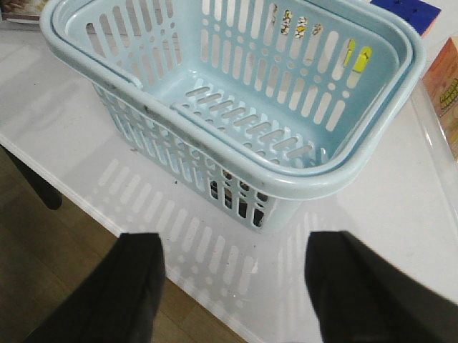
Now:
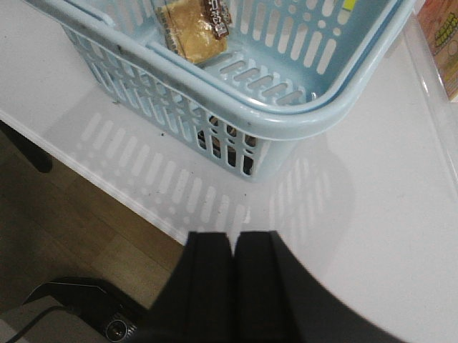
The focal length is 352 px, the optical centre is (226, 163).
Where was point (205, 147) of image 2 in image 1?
[216, 197]
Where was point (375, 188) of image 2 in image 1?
[384, 245]
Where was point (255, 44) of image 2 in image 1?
[267, 100]
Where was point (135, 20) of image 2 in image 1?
[156, 75]
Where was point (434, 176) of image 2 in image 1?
[443, 236]
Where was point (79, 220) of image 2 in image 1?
[82, 259]
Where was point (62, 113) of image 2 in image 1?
[82, 158]
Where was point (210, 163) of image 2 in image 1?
[221, 212]
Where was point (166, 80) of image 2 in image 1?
[187, 139]
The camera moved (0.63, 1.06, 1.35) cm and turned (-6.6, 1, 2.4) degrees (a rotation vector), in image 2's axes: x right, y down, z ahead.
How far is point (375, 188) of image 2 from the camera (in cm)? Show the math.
Same point in image 1: (384, 245)
Lens distortion: small
With the camera's turn undone = (384, 245) rotated by (6.6, -1, -2.4) degrees = (376, 196)
Disparity in y = 196 - 188 = 8 px, too small to triangulate
Depth ~ 40.9 cm
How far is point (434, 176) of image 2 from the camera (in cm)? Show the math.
Same point in image 1: (443, 236)
Lens distortion: small
With the camera's turn undone = (443, 236) rotated by (6.6, -1, -2.4) degrees = (433, 185)
Disparity in y = 185 - 176 = 9 px, too small to triangulate
Depth ~ 41.8 cm
